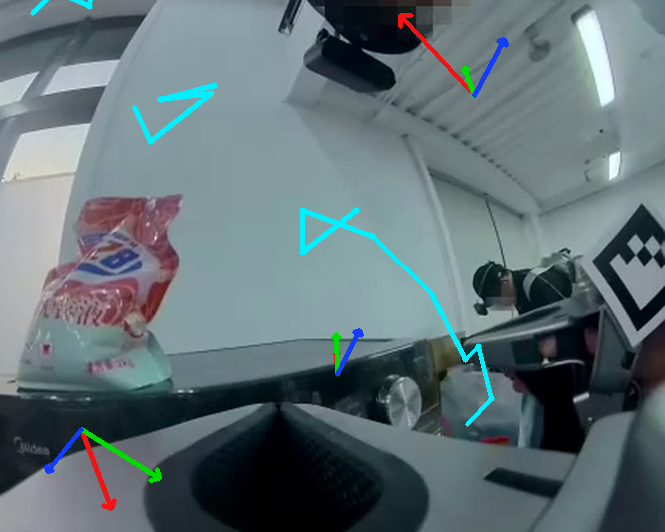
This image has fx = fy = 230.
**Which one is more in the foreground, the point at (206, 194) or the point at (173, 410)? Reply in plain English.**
The point at (173, 410) is nearer.

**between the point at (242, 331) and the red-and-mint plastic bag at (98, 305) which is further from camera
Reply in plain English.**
The point at (242, 331), I'd say.

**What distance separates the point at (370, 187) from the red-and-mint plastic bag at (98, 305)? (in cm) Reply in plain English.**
Just about 171.4 centimetres.

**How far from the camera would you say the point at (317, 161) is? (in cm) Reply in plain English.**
Estimated at 149.6 centimetres.

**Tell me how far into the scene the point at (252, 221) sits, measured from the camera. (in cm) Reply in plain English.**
Around 113.1 centimetres.

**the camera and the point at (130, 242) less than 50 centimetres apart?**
yes

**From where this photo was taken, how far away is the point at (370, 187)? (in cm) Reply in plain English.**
Looks like 168.4 centimetres.

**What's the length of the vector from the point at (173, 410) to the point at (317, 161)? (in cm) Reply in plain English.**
It's about 157.4 centimetres.

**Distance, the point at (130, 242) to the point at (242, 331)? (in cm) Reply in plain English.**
Looks like 79.1 centimetres.

